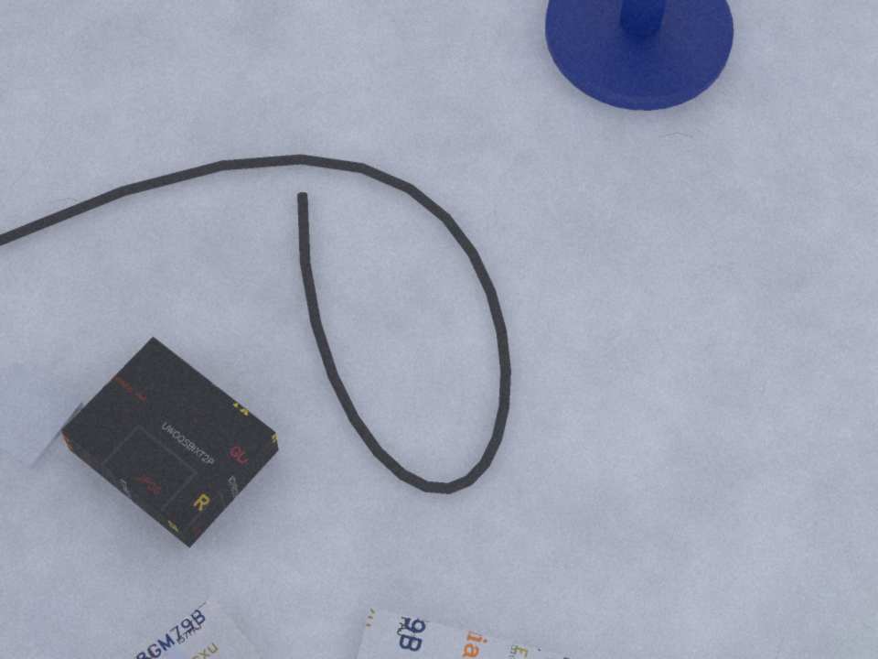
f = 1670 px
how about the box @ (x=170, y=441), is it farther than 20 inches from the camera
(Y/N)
Y

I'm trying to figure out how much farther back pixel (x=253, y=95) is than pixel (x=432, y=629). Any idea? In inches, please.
6.3 inches

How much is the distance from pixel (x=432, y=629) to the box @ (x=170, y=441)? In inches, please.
7.0 inches

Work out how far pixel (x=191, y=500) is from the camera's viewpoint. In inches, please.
36.1 inches

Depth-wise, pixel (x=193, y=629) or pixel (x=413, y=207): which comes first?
pixel (x=193, y=629)

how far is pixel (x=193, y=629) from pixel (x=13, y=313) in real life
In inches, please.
9.3 inches

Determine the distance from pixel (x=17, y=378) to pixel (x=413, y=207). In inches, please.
10.2 inches

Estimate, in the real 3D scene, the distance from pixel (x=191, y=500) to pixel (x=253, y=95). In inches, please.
11.2 inches

